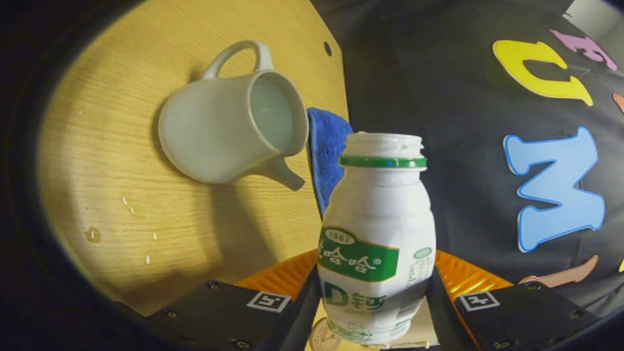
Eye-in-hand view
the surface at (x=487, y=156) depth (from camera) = 361 millimetres
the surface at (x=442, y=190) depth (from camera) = 414 millimetres
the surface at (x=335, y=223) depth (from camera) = 93 millimetres
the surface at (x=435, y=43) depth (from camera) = 427 millimetres
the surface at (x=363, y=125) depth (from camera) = 511 millimetres
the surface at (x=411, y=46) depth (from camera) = 461 millimetres
